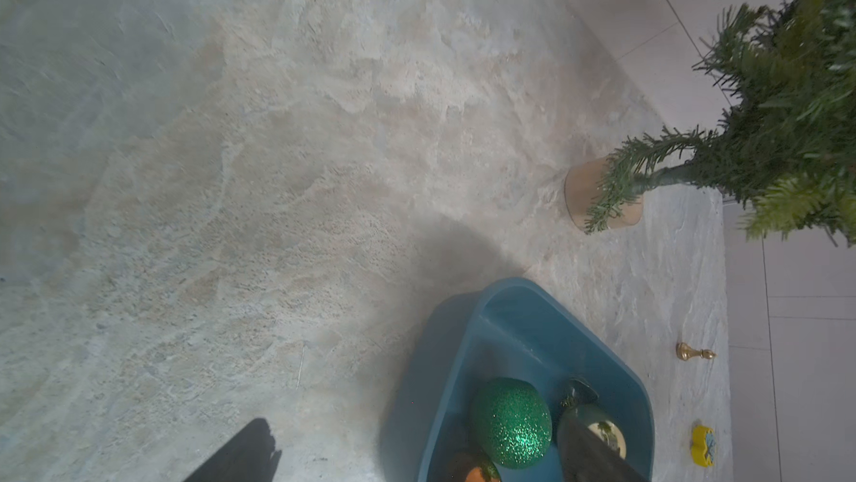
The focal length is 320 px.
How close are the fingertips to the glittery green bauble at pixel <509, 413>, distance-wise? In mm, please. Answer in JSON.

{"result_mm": 152}

